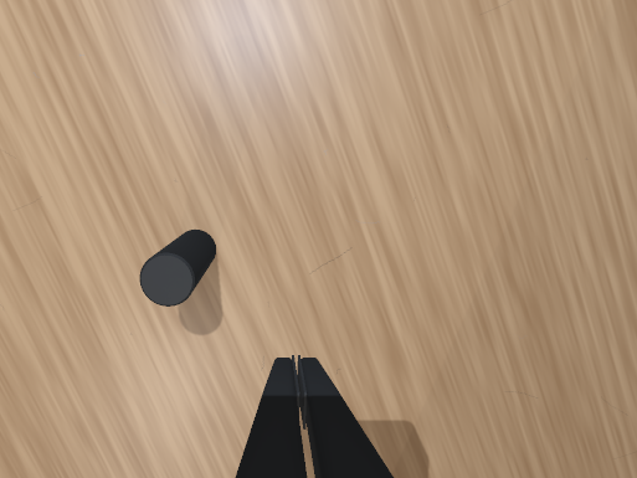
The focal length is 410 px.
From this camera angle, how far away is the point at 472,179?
236 mm

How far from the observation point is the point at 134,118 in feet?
0.689

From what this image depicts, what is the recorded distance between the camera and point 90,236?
21.8 cm

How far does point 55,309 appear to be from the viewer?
22.3 cm

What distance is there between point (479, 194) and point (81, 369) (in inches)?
9.81

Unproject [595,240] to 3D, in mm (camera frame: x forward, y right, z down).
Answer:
(249, 150, 0)

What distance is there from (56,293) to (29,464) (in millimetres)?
114

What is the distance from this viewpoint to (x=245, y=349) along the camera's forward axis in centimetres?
23.9

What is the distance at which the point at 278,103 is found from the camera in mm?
217

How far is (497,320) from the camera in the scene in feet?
0.827

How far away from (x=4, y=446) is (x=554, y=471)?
0.337 m

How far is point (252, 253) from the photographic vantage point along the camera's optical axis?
0.754ft

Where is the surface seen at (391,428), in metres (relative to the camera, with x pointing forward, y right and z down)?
(0.257, 0.042, 0.114)
